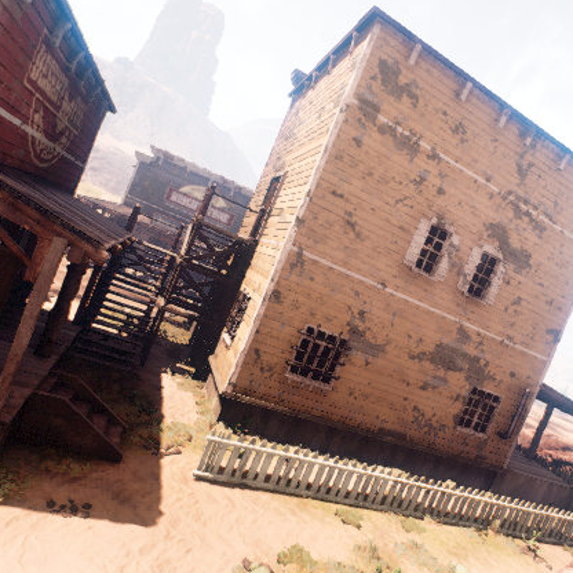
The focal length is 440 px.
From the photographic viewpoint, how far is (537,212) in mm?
13033

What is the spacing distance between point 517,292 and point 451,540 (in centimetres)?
759

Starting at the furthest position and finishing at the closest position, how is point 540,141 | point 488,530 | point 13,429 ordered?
point 540,141, point 488,530, point 13,429

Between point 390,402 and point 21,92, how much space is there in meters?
11.1

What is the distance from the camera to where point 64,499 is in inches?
268

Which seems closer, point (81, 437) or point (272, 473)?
point (81, 437)

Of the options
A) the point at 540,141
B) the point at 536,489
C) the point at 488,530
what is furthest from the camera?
the point at 536,489

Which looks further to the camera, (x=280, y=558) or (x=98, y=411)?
(x=98, y=411)

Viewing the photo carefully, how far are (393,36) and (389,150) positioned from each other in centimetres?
278

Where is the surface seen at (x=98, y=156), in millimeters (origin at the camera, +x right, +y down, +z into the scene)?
(-28168, -19841, 71760)

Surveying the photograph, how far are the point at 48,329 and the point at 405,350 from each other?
8818 millimetres

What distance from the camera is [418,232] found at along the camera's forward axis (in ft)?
39.5

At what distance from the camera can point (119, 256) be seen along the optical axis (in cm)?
1534

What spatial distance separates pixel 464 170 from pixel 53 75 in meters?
10.1

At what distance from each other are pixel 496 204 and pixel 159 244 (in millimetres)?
25774

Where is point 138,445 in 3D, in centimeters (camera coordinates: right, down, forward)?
(-294, 322, 920)

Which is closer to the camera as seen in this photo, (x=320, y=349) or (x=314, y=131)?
(x=320, y=349)

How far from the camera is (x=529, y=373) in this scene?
546 inches

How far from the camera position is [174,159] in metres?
32.8

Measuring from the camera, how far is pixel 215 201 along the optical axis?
33.5 meters

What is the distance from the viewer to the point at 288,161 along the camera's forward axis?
14.7 m

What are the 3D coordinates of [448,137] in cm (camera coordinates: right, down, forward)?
(453, -415, 1193)

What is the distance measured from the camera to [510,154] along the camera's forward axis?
41.0 feet
